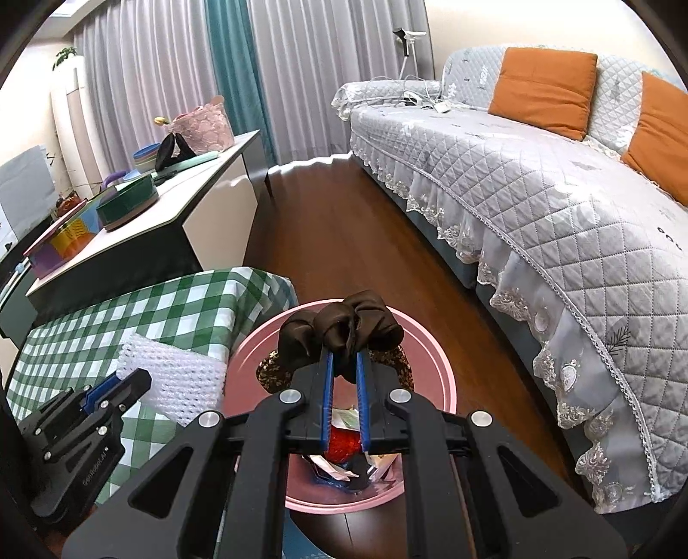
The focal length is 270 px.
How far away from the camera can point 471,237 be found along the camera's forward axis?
0.51 metres

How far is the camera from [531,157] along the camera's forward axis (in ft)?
1.06

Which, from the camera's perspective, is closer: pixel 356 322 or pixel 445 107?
pixel 356 322

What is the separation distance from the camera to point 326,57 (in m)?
1.46

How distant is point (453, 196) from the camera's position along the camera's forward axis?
545 millimetres

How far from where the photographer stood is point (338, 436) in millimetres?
370

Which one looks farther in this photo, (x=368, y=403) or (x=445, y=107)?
(x=445, y=107)

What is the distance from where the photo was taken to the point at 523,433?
0.37m

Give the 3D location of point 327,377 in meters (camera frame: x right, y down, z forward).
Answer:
(-0.006, 0.034, 0.090)

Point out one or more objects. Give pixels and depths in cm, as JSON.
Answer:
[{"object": "brown pouch", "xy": [339, 329], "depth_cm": 11.2}, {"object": "pink bin", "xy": [434, 379], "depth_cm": 26.1}]

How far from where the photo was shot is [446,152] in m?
0.52

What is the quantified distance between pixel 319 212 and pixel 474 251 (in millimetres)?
841

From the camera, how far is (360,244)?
3.122 feet

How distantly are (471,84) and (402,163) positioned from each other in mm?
944

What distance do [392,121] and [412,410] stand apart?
0.96 m

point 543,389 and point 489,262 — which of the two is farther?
point 489,262

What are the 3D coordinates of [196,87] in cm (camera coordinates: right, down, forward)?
(-112.7, -149.3, 136.4)

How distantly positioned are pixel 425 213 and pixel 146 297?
699mm
